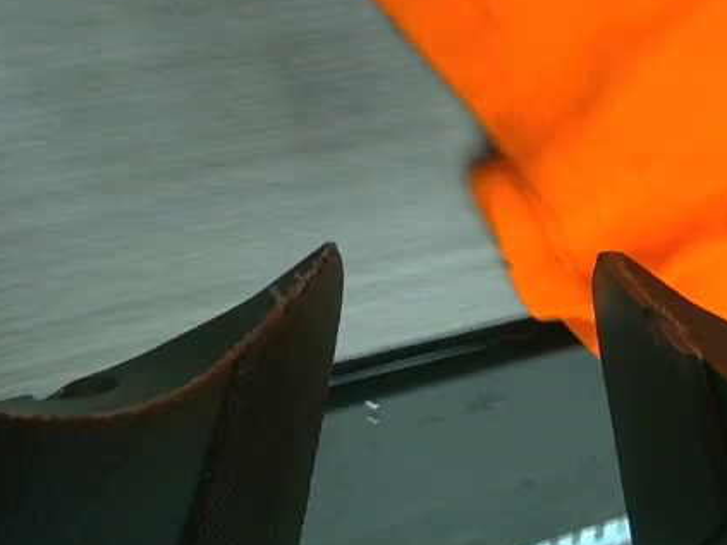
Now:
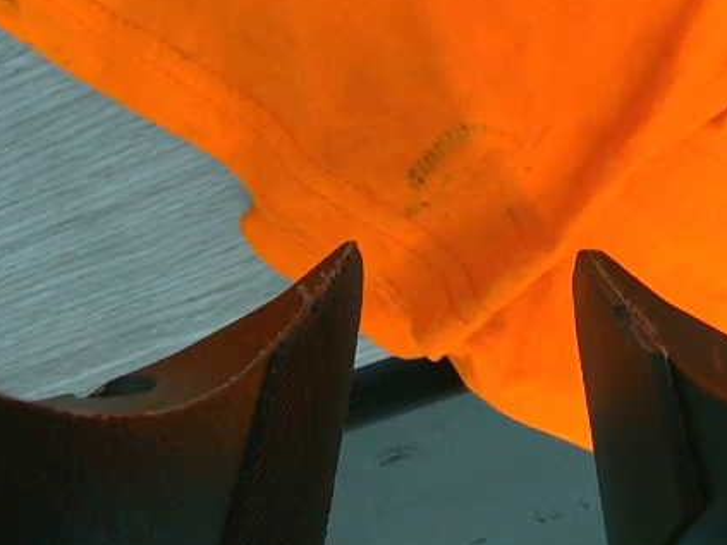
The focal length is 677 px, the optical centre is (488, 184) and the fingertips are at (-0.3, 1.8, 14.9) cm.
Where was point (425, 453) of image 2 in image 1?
[513, 403]
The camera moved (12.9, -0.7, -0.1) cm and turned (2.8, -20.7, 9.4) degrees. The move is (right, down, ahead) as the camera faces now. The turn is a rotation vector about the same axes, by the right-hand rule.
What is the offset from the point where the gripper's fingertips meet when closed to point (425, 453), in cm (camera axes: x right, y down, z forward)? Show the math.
Match in image 1: (513, 403)
Lens distortion: small
Without the rotation = (513, 403) rotated by (-2.8, 20.7, -9.4) degrees = (819, 434)
Disparity in x = 819 - 425 = 394 px
Pixels from centre = 819 - 488 = 331 px
Depth = (focal length * move right - pixels from centre * move ahead) / disparity = (677 * 12.9 - 331 * (-0.1)) / 394 = (8733.3 - (-33.1)) / 394 = 8766.4 / 394 = 22.2 cm
Right of the camera = (x - centre x) * depth / focal length = (425 - 488) * 22.2 / 677 = -2.1 cm
Down from the camera = (y - centre y) * depth / focal length = (453 - 184) * 22.2 / 677 = 8.8 cm
From the fingertips = (right, down, depth) - fingertips = (-2.1, 8.8, 22.2) - (-0.3, 1.8, 14.9) = (-1.8, 7.0, 7.3) cm
Is that point where the fingertips would close? no
